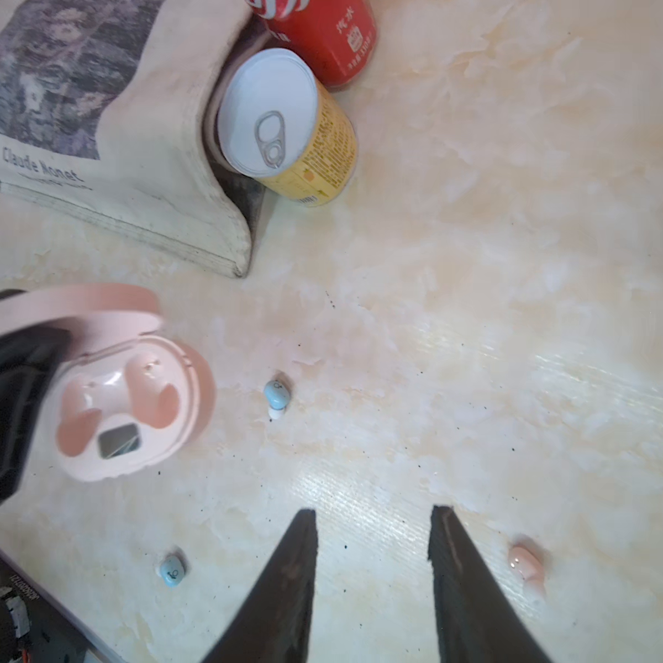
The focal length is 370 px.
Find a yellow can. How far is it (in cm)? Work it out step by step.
Location: (284, 127)
Edge pixels: (238, 171), (331, 96)
Size in pixels = √((331 − 238)² + (171 − 96)²) = 119 px
Actual size ≈ 7.3 cm
Distance = focal length × actual size / size in pixels = 370 × 7.3 / 119 = 22.7 cm
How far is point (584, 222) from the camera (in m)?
0.225
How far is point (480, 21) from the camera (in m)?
0.253
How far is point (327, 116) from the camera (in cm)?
23.0
